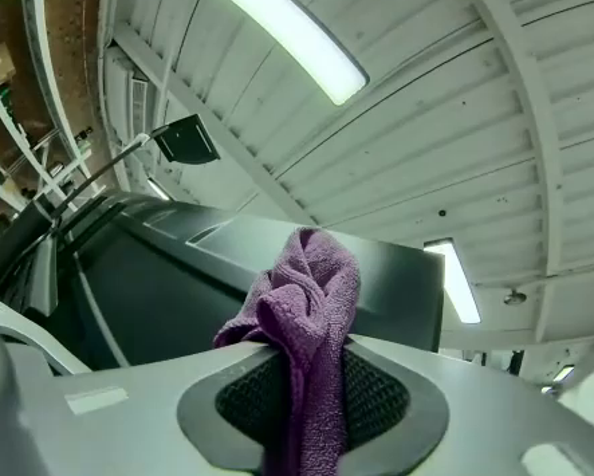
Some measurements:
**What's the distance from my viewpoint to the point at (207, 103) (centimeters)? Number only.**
164.1

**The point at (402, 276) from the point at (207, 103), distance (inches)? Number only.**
85.9

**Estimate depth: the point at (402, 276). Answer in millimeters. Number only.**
176

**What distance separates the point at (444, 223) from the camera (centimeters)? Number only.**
136.4

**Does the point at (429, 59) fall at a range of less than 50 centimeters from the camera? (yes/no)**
No

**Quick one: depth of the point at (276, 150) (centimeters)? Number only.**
171.8

